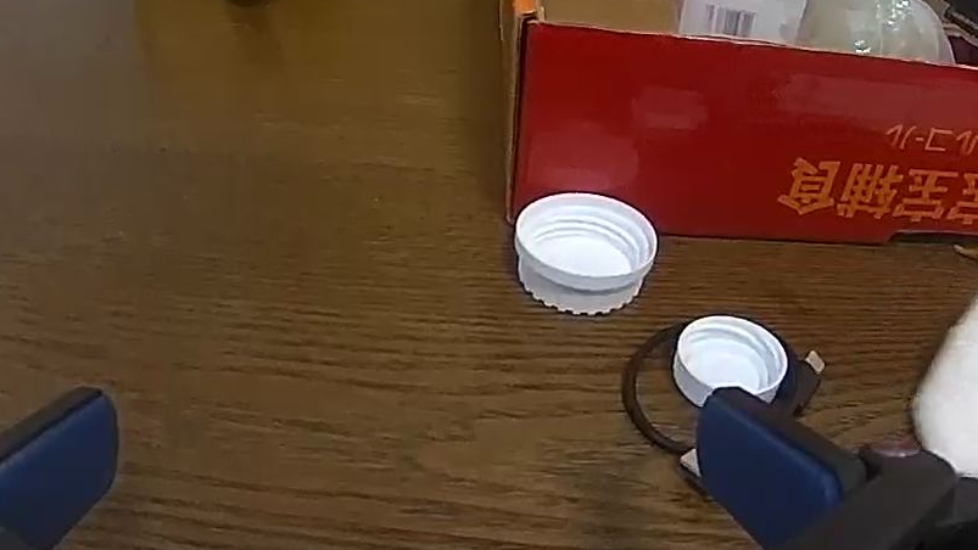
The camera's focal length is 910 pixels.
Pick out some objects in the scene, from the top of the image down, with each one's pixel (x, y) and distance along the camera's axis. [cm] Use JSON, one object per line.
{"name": "white plastic bottle cap", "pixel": [579, 253], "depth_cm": 25.0}
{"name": "white plastic bottle cap", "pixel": [711, 353], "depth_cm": 22.4}

